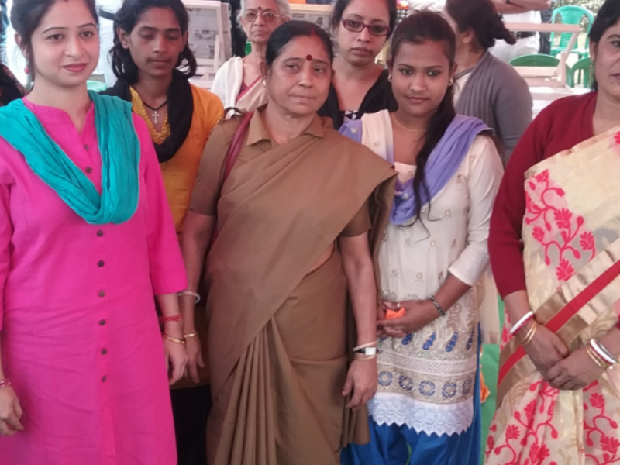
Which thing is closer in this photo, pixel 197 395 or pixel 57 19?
pixel 57 19

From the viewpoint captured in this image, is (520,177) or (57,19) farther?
(520,177)

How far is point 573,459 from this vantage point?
1620mm

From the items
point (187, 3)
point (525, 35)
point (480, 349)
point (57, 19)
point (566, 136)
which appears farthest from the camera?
point (525, 35)

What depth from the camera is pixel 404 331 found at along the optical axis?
184 cm

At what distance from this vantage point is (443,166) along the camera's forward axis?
1.78 meters

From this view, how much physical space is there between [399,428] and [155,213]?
3.24ft

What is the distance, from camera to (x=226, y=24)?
3903 millimetres

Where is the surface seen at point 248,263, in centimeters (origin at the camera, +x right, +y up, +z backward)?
(-17, -9, -176)

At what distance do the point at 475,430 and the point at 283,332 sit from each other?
0.76 m

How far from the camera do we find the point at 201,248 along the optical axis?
189cm

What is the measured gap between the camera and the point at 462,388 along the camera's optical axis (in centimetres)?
187

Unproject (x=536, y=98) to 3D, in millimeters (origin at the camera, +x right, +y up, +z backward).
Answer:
(2105, 1248, -5794)

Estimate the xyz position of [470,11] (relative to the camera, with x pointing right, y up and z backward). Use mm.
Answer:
(657, 904, -2554)

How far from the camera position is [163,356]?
5.33ft

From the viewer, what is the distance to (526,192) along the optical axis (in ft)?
5.52

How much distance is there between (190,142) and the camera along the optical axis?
2.15 meters

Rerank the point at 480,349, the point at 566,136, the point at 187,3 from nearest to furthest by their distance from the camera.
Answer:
the point at 566,136 < the point at 480,349 < the point at 187,3

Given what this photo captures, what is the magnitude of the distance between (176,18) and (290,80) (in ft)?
2.13

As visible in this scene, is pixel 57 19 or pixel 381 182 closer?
pixel 57 19

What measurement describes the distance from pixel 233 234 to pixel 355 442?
2.45 ft

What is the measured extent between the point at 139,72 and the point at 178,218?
1.71ft

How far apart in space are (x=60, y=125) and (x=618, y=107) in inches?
53.4
